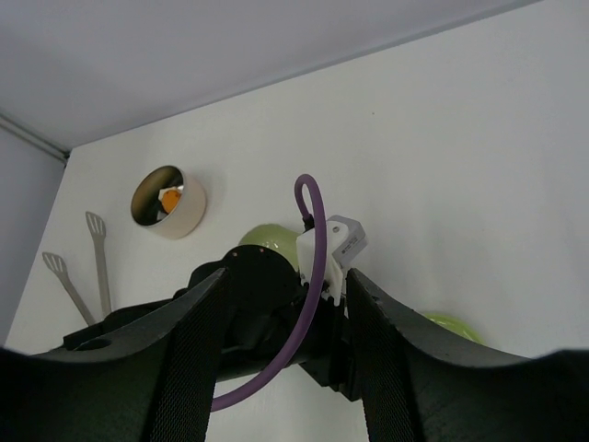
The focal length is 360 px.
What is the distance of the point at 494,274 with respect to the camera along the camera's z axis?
15.84 inches

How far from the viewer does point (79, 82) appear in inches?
28.44

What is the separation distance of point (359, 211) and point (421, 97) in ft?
0.66

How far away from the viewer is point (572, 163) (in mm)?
414

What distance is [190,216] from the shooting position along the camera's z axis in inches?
23.37

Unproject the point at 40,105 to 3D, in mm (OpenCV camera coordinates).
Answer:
(-563, -262, 788)

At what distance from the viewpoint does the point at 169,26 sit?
23.68 inches

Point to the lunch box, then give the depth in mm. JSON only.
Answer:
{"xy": [168, 201], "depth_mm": 624}

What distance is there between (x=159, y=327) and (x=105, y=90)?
31.74 inches

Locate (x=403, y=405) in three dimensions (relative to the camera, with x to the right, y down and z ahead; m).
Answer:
(0.022, 0.037, 0.073)

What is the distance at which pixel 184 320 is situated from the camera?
8.9cm

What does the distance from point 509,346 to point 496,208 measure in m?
0.16

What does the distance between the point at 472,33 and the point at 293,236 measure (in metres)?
0.41

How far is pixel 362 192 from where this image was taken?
51.4 centimetres

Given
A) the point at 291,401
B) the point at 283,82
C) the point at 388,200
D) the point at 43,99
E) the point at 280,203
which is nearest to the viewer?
the point at 291,401

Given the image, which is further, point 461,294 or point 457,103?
point 457,103

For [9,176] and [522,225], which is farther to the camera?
[9,176]

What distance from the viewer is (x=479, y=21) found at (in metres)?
0.55
